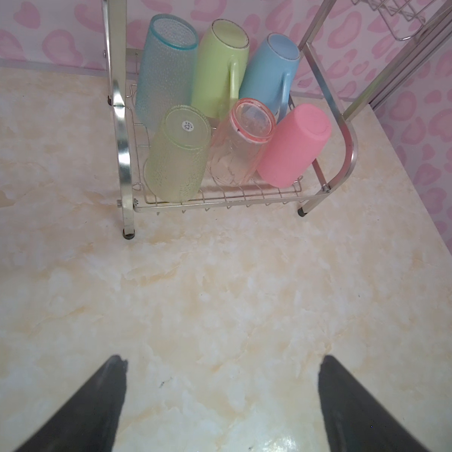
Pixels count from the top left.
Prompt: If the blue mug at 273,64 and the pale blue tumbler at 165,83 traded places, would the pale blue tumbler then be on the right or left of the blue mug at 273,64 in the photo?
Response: Right

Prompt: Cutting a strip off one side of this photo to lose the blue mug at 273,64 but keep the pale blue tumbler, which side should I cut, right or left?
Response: Right

